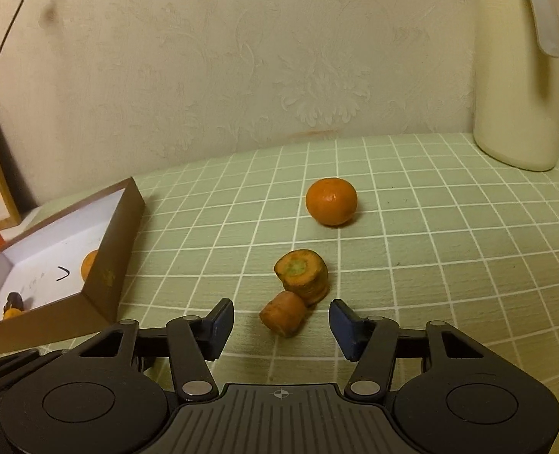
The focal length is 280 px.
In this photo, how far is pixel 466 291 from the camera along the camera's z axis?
160 millimetres

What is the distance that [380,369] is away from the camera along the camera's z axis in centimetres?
6.3

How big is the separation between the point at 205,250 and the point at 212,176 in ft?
0.505

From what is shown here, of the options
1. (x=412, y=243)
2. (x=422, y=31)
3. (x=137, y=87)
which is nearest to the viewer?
(x=412, y=243)

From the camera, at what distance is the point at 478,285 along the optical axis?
0.160 meters

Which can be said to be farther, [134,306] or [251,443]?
[134,306]

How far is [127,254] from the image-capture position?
274 mm

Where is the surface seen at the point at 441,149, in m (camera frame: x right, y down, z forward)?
(0.205, -0.100, 0.312)

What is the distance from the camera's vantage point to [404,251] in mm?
203

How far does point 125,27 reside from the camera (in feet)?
1.069

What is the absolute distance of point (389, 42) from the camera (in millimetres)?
309

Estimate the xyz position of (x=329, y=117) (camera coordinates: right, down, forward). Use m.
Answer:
(0.073, -0.160, 0.396)

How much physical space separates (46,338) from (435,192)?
1.339 ft

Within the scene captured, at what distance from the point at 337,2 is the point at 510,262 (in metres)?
0.359

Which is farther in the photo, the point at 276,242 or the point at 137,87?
the point at 137,87

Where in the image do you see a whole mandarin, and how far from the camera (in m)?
(331, 201), 0.224 m

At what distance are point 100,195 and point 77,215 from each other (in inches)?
2.10

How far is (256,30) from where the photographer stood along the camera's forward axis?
1.074ft
